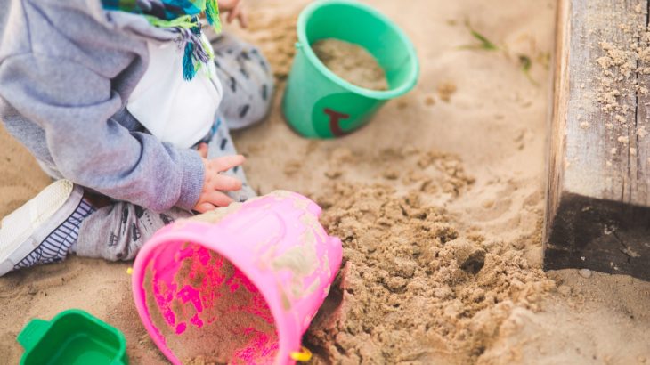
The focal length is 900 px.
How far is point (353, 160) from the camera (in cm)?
116.8
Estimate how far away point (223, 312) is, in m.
0.956
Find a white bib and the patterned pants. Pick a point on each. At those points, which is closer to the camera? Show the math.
White bib: at (175, 97), depth ≈ 97.2 cm
Patterned pants: at (234, 114), depth ≈ 115.7 cm
Compare the depths: 97.2 < 115.7
Answer: white bib
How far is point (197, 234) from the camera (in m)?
0.837
